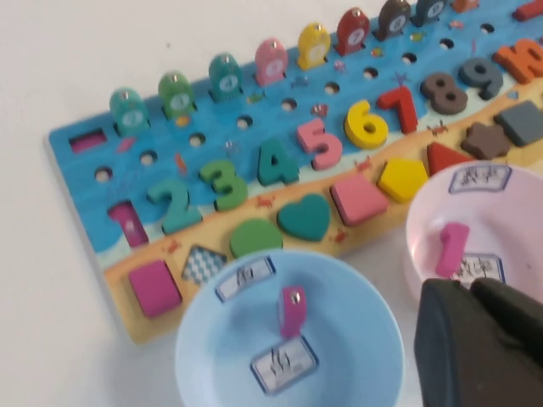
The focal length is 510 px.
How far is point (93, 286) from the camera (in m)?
0.322
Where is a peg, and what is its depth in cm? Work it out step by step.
Location: (272, 57)
Endpoints: (271, 38), (271, 83)
Size in pixels = 83 - 38 = 45 px
Physical size ~ 3.4 cm
Distance = focal length * physical size / size in pixels = 510 * 3.4 / 45 = 38.5 cm
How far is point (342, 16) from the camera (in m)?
0.454
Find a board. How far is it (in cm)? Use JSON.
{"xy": [297, 148], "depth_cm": 37.8}
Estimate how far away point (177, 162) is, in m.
0.367
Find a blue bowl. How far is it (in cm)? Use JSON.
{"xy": [234, 360], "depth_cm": 29.9}
